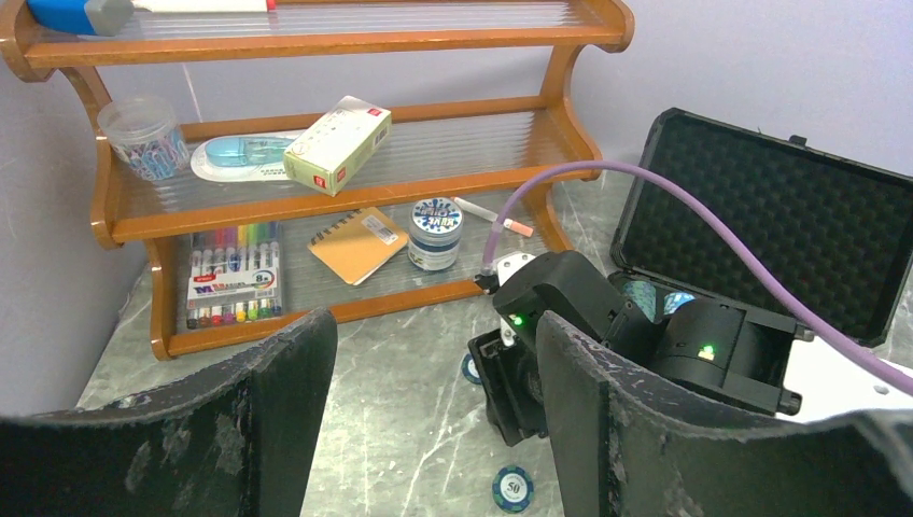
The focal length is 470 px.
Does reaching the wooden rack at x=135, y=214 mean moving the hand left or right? Going by the photo, left.
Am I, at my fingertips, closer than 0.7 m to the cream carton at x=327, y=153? Yes
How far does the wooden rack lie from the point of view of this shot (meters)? That's 0.406 m.
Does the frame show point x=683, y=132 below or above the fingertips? Point x=683, y=132 appears above the fingertips in the frame.
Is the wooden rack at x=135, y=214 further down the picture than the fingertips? No.
